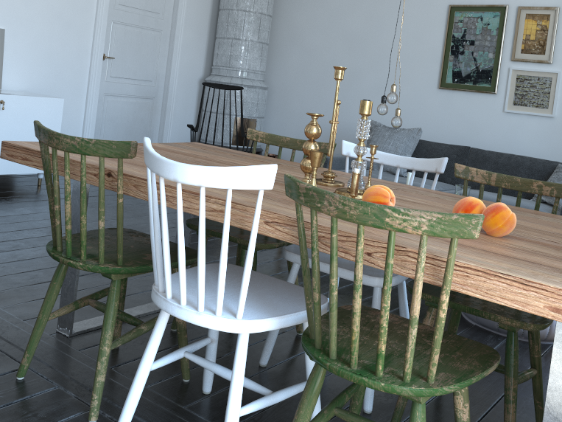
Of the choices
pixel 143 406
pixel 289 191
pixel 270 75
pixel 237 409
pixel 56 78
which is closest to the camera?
pixel 289 191

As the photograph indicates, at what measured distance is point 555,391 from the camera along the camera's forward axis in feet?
5.00

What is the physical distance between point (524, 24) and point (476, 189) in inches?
61.5

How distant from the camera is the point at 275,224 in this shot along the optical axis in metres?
1.61

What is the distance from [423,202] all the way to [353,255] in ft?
2.34

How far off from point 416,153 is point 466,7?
4.89 ft

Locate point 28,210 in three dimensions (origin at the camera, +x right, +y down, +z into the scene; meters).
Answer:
(-1.71, 0.00, 4.41)

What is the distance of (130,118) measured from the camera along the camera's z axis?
6.60 m

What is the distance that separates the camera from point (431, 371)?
1.43 metres

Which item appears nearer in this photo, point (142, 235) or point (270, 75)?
point (142, 235)

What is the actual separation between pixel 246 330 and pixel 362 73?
5.38 metres

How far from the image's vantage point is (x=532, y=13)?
18.5 ft

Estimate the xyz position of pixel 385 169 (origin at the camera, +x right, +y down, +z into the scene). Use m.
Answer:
(0.94, -0.37, 5.85)

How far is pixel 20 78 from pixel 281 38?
2990 mm

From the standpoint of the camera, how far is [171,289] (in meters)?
1.75

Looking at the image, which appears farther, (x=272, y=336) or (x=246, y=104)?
(x=246, y=104)

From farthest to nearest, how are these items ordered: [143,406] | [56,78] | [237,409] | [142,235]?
[56,78], [142,235], [143,406], [237,409]

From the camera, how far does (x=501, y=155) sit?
5594mm

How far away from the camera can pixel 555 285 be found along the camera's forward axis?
49.4 inches

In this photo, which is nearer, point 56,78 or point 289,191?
point 289,191

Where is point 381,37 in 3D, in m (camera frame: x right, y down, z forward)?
(1.04, -1.77, 6.52)

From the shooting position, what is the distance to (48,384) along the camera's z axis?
85.0 inches

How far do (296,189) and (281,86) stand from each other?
19.6 feet
